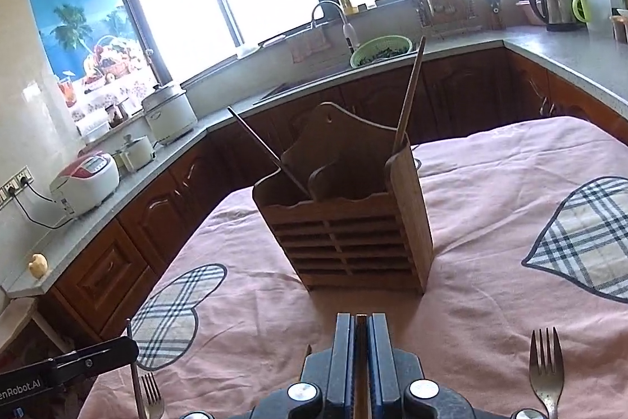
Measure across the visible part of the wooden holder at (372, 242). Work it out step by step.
Real size ≈ 16.9 cm
Edges: (340, 286), (346, 112)
Size in pixels = sqrt((346 - 340)^2 + (286 - 112)^2) = 174 px
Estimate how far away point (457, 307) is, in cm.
28.5
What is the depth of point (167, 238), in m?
1.205
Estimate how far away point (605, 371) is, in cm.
18.3
